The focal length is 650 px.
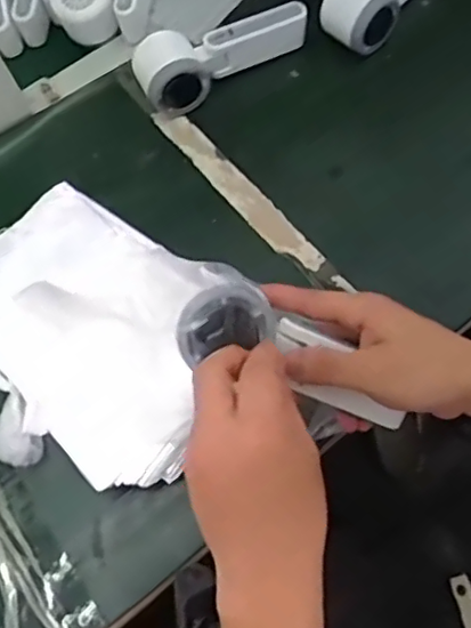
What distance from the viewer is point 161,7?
0.708 m

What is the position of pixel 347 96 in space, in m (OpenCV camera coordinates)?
(0.097, -0.188, 0.557)

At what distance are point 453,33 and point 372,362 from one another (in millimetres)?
411

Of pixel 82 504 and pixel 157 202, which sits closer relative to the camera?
pixel 82 504

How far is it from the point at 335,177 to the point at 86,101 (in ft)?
0.812

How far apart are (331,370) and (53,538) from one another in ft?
0.785

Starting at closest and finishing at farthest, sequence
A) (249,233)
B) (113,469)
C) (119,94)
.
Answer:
(113,469)
(249,233)
(119,94)

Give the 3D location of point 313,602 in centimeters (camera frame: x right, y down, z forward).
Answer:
(4.0, 14.6, 33.8)

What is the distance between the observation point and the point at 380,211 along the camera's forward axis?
58.3 cm

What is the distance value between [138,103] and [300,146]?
0.159m

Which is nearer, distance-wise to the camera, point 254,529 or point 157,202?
point 254,529

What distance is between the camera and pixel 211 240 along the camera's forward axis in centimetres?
57.0

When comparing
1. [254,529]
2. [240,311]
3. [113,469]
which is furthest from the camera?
[113,469]

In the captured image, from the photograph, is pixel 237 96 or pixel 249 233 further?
pixel 237 96

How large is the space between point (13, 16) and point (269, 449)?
1.727 feet

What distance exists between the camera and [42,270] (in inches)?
19.95

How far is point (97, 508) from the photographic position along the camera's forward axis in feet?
1.595

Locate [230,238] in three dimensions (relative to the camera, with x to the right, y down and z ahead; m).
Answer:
(-0.004, -0.066, 0.567)

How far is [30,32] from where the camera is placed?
0.664 meters

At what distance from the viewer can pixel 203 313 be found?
0.389 m

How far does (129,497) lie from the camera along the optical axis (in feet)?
1.602

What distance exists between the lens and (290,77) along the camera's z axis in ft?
2.007

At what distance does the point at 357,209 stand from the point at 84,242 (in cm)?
25.4
